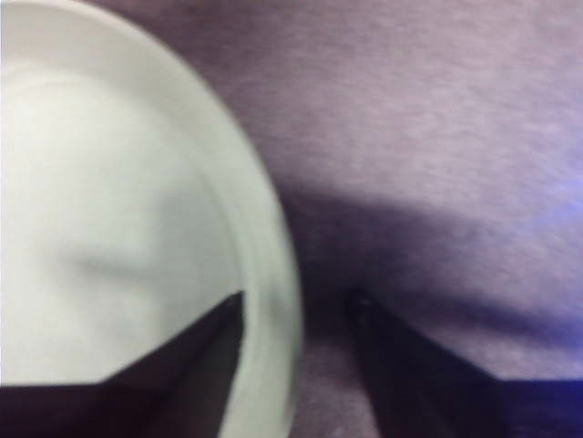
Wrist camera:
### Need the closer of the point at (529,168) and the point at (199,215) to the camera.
the point at (529,168)

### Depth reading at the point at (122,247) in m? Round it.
around 0.16 meters

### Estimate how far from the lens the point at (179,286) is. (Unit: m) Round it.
around 0.15 meters

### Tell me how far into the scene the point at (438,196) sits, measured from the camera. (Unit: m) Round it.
around 0.12 meters

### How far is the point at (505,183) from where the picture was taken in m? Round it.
around 0.12 meters

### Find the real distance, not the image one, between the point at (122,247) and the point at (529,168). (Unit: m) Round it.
around 0.14 meters

